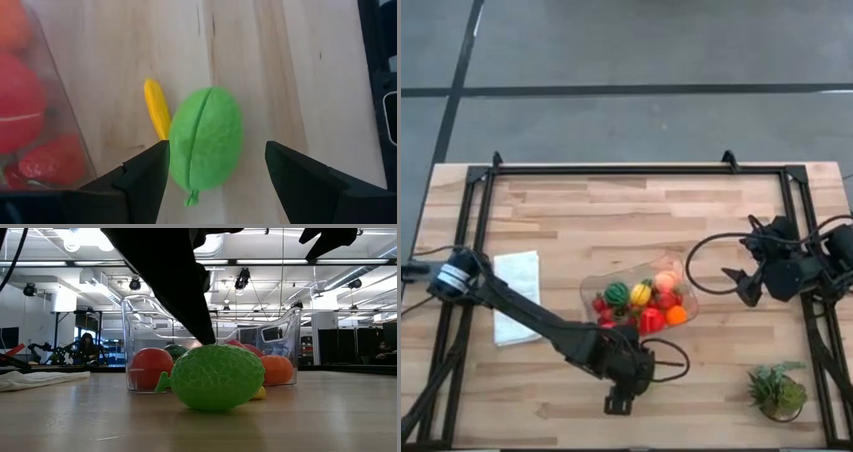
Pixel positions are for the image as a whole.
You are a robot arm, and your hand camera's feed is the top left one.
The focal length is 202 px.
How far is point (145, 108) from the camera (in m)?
0.16
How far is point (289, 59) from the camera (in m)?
0.17
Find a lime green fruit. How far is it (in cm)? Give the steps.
Pixel: (205, 138)
Edge pixels: (205, 88), (206, 189)
Span in the image = √((206 − 205)² + (189 − 88)²) = 101 px
Physical span ≈ 6.3 cm
Depth = focal length × physical span / span in the image = 202 × 6.3 / 101 = 12.6 cm
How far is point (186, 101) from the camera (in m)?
0.13
